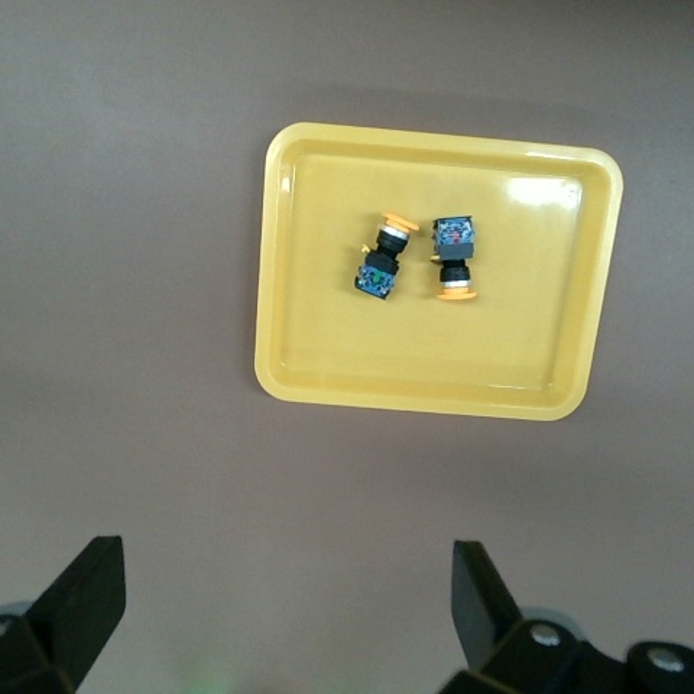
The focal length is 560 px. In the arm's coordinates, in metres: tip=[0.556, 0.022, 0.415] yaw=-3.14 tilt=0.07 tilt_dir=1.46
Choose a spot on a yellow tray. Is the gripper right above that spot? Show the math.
Yellow tray: pixel (300, 289)
Spot straight below the gripper: (319, 331)
Offset right in the picture ≈ -0.019 m
Offset up in the picture ≈ 0.043 m
Picture right, in the arm's axes = (cos(yaw), sin(yaw)) = (cos(-3.14), sin(-3.14)) = (-1.000, -0.002)
Picture up, in the arm's axes = (-sin(yaw), cos(yaw)) = (0.002, -1.000)
Move = offset right · picture right + offset up · picture up = -0.019 · (-1.000, -0.002) + 0.043 · (0.002, -1.000) = (0.019, -0.043) m
New position = tip + move = (0.556, 0.022) + (0.019, -0.043) = (0.575, -0.021) m
Length of the move = √(0.019² + (-0.043)²) = 0.047 m
Lined up (within 0.02 m)? 0.047 ≥ 0.02, so no
